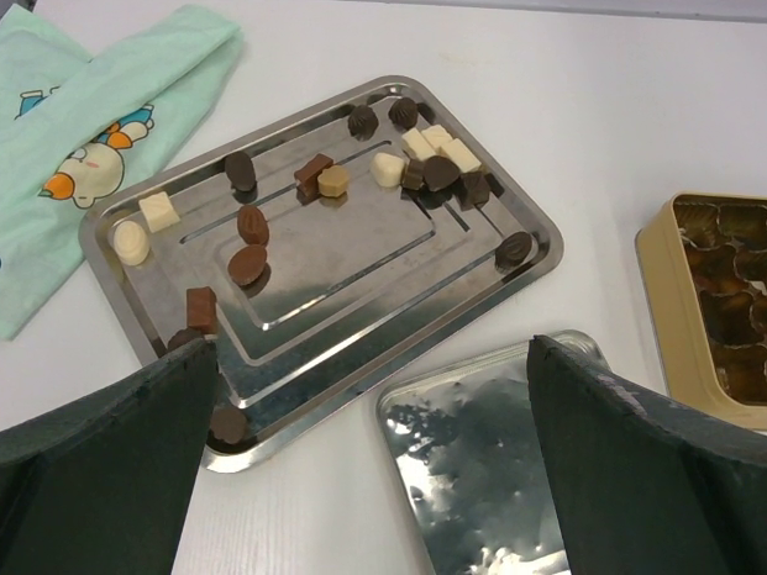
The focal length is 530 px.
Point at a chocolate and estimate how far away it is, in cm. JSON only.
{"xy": [251, 217], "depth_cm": 44.4}
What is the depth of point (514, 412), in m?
0.396
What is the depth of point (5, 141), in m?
0.436
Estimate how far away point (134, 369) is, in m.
0.394
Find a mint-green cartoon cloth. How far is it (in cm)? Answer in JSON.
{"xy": [75, 124], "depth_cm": 44.4}
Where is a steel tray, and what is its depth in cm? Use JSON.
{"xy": [385, 278], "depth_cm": 44.3}
